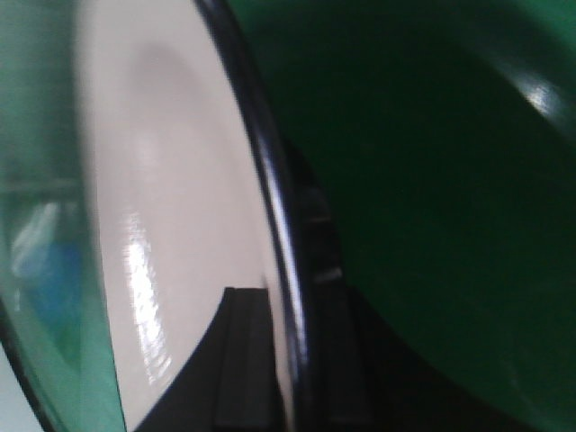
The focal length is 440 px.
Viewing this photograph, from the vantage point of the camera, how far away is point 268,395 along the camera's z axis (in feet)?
0.236

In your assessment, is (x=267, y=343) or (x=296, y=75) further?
(x=296, y=75)

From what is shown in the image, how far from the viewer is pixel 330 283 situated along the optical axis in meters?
0.093

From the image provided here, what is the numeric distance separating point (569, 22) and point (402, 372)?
11.6 cm

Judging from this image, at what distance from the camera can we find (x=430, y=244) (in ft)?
0.581

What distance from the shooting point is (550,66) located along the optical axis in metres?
0.139

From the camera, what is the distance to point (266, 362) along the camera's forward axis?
80 mm

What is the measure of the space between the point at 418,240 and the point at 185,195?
95mm

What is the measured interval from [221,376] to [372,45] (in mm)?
146

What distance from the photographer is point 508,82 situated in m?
0.149

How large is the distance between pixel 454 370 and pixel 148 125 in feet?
0.520

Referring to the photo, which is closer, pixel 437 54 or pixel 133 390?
pixel 437 54

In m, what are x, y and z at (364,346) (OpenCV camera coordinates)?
(0.014, 0.027, 0.083)

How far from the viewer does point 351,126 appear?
0.194m

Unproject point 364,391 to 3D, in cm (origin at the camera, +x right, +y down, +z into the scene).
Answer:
(1.2, 3.1, 7.2)

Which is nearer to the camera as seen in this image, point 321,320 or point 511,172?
point 321,320

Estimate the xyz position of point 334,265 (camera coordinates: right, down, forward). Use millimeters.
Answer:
(10, 15, 100)

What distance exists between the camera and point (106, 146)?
0.223m

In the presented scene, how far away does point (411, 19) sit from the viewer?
6.49 inches

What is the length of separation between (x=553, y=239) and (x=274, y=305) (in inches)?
4.15

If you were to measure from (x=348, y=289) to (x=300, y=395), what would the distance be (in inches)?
1.12

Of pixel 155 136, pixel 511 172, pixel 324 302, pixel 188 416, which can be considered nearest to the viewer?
pixel 188 416

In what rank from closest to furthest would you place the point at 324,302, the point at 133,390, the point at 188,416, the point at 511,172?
the point at 188,416 → the point at 324,302 → the point at 511,172 → the point at 133,390
